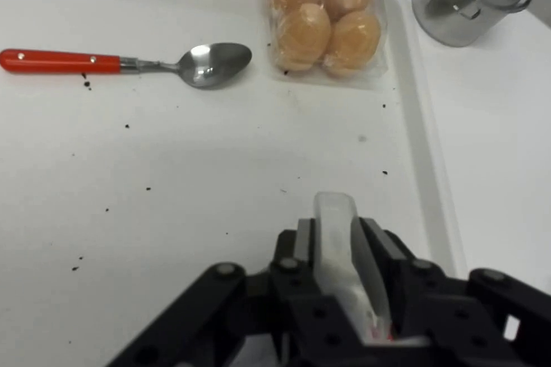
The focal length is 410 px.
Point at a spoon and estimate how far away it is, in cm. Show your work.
Location: (208, 65)
Endpoints: (8, 71), (248, 64)
Span in the image = √((248 - 8)² + (71 - 64)²) = 240 px
Physical span ≈ 18.2 cm
Depth = focal length × physical span / span in the image = 410 × 18.2 / 240 = 31.1 cm
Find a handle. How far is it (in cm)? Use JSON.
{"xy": [22, 61], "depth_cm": 30.2}
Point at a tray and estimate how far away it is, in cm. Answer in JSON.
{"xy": [84, 191], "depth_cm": 30.4}
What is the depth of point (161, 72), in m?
0.34
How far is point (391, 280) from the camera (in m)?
0.13
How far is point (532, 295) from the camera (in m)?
0.11
